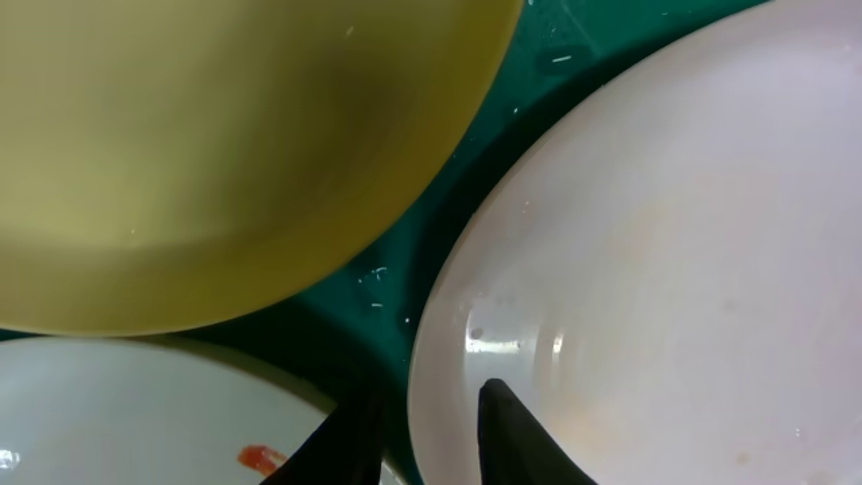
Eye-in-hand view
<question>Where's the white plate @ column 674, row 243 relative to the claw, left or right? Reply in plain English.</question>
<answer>From the hand's current position, the white plate @ column 674, row 243 is to the right.</answer>
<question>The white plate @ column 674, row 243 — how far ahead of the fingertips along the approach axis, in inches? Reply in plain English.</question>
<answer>The forward offset of the white plate @ column 674, row 243 from the gripper's fingertips along the gripper's axis is 1.3 inches.</answer>
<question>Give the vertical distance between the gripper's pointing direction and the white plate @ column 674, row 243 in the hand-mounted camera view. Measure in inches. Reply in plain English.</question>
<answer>The TCP, moving up or down in the tool frame to center on the white plate @ column 674, row 243, needs to go 0.8 inches up.</answer>
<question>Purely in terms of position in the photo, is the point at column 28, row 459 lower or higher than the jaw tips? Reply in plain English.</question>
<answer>In the photo, the point at column 28, row 459 appears lower than the jaw tips.</answer>
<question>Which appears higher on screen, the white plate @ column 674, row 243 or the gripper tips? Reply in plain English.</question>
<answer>The white plate @ column 674, row 243 is higher in the photo.</answer>
